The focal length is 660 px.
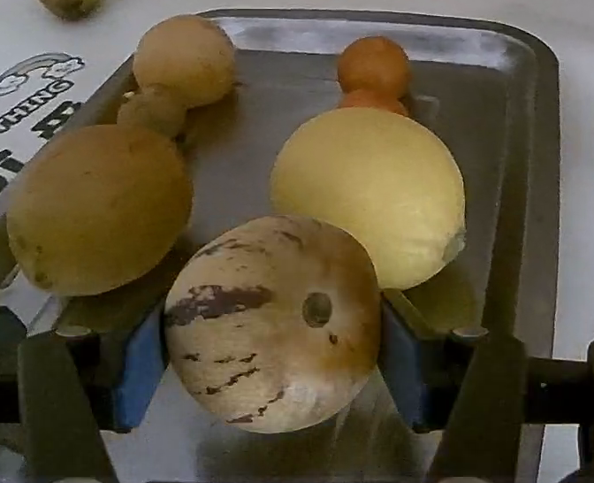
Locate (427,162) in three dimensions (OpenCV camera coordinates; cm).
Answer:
(3.6, -2.1, 18.0)

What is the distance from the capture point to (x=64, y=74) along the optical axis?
33.8cm

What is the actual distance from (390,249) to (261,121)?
12.6cm

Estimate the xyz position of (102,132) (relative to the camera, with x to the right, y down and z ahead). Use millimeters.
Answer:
(-64, -35, 207)

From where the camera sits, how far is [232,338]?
11.7cm

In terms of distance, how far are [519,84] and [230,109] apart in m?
0.13

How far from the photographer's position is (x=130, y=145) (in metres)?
0.20

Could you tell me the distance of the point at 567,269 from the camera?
209 mm

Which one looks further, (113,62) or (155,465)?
(113,62)

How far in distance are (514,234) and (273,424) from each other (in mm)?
123

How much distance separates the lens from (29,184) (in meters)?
0.20

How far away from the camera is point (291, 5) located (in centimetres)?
36.7

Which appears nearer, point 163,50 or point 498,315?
point 498,315

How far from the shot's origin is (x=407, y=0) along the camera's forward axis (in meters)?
0.36

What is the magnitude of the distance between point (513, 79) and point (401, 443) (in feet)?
0.59

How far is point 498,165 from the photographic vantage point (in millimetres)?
243

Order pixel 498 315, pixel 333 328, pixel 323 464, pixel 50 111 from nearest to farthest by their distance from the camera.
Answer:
pixel 333 328 → pixel 323 464 → pixel 498 315 → pixel 50 111

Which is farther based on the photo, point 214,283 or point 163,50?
point 163,50

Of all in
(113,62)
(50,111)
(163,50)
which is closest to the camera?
(163,50)

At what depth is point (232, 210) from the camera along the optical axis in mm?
247

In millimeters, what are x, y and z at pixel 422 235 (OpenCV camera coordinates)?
(34, -1, 177)

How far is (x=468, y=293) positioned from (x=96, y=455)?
0.16 metres

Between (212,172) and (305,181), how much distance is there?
0.08m
